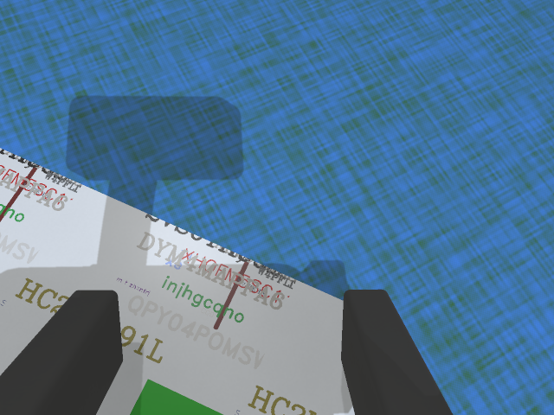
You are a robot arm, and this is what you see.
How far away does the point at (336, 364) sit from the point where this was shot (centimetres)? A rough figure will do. roughly 16 centimetres
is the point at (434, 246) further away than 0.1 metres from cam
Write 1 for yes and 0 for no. 1
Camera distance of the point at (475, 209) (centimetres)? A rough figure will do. roughly 19 centimetres
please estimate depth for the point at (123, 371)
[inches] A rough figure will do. roughly 6 inches
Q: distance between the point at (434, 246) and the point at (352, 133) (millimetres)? roughly 52 millimetres
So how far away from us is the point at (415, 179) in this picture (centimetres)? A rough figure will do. roughly 19 centimetres
